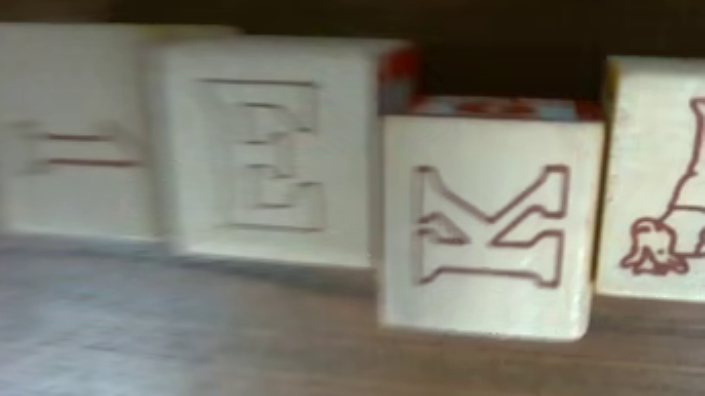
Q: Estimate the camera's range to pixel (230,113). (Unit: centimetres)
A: 9.4
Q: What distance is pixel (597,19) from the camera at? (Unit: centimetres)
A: 10.5
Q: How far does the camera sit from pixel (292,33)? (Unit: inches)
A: 4.7
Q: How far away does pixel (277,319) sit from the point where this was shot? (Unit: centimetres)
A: 13.5
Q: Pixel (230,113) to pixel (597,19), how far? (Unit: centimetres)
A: 5.9
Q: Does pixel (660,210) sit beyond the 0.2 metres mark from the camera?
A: No
